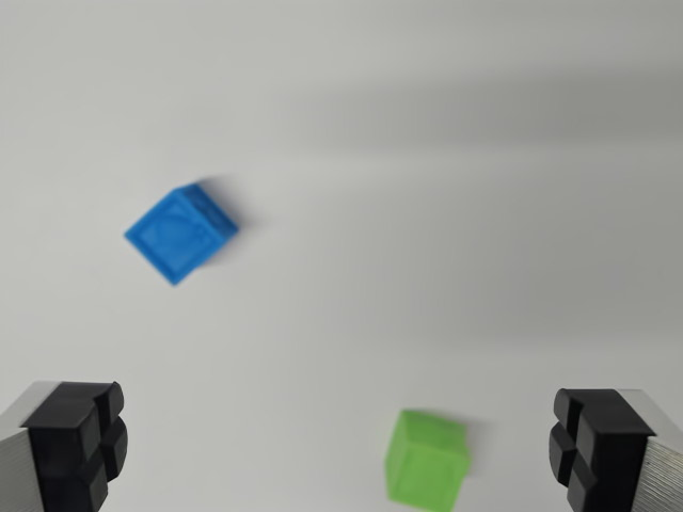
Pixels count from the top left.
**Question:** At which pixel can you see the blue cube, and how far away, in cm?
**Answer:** [179, 234], 40.6 centimetres

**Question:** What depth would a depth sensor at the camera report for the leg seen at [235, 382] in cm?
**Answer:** No leg visible.

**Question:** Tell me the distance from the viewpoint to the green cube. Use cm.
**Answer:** 43.4 centimetres.

